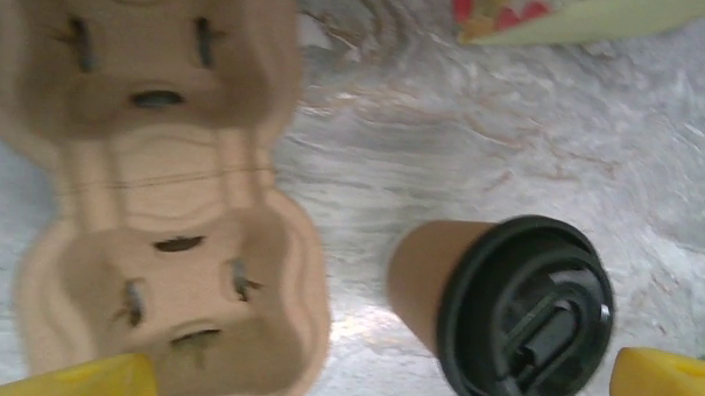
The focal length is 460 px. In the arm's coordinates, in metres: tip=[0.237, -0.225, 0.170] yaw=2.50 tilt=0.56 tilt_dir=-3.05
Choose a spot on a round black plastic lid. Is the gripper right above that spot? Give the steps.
Round black plastic lid: at (527, 305)
Where the gripper would land: (268, 268)
Gap right in the image ≈ 0.088 m
Gap up in the image ≈ -0.011 m
Image right, in the arm's axes = (cos(yaw), sin(yaw)) = (cos(2.50), sin(2.50)) = (-0.801, 0.598)
Image up, in the arm's axes = (-sin(yaw), cos(yaw)) = (-0.598, -0.801)
Move = gap right · image right + gap up · image up = 0.088 · (-0.801, 0.598) + (-0.011) · (-0.598, -0.801) = (-0.064, 0.061) m
Goal = tip + move = (0.237, -0.225) + (-0.064, 0.061) = (0.173, -0.164) m
Length of the move = √((-0.064)² + 0.061²) = 0.088 m
Lined up (within 0.02 m)? 0.088 ≥ 0.02, so no
